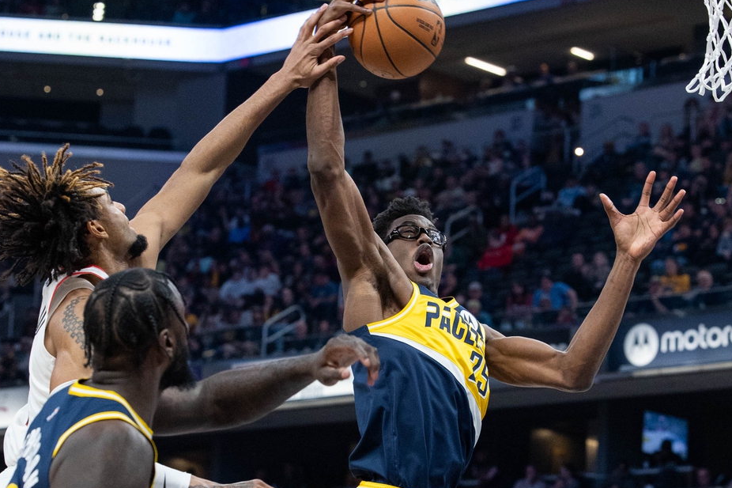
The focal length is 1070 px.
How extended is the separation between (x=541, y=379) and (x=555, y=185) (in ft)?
45.1

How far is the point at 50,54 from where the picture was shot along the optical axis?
24.3m

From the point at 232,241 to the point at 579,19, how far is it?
819cm

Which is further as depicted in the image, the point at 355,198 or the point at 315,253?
the point at 315,253

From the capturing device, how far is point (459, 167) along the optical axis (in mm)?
19599

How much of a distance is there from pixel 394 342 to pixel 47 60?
22151mm

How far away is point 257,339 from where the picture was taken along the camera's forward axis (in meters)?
15.4

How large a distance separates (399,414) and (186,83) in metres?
22.6

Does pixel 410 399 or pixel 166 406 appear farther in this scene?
pixel 410 399

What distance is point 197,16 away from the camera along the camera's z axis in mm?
24764

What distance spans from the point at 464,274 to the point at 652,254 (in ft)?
10.0

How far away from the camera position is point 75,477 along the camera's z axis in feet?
7.91

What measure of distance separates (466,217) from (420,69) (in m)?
13.1

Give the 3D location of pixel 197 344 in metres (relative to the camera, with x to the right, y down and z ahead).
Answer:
(-2.54, 1.51, 16.14)

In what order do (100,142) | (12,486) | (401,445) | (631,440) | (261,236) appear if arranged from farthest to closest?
(100,142) → (261,236) → (631,440) → (401,445) → (12,486)

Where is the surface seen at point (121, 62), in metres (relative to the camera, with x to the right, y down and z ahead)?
(-5.57, -4.12, 24.53)

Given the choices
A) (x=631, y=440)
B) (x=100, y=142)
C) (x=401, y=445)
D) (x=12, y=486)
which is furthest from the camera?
(x=100, y=142)

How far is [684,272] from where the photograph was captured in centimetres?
1347

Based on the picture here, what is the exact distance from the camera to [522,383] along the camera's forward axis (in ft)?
15.2

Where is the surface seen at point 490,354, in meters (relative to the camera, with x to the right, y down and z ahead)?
(0.54, 0.48, 4.65)

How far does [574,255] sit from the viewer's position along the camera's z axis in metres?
14.5

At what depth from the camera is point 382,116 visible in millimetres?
22792

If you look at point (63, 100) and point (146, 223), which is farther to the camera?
point (63, 100)
